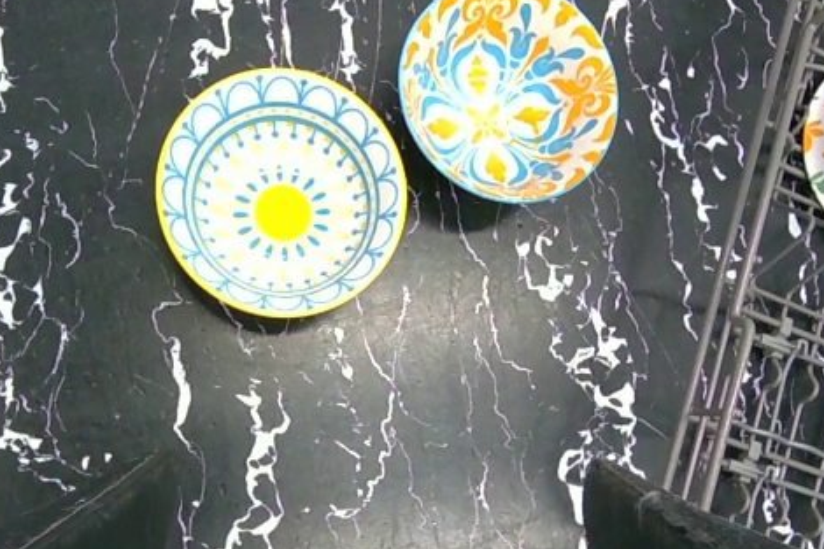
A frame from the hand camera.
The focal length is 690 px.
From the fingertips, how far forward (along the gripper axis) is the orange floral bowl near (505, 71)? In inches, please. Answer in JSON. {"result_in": 12.5}
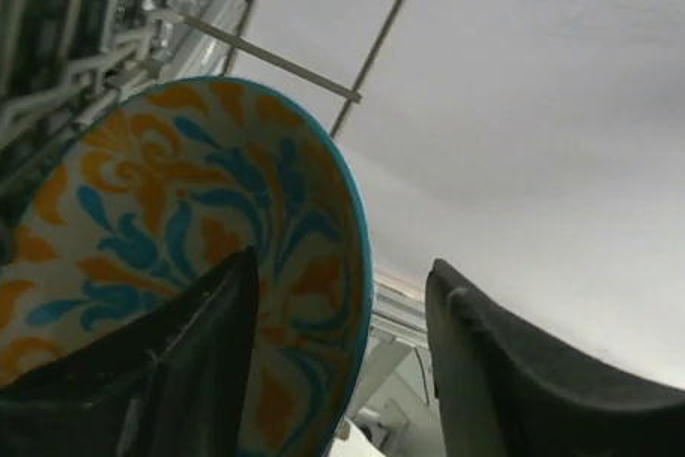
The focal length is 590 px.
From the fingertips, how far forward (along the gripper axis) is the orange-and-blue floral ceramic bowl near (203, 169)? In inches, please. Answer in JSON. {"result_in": 0.8}
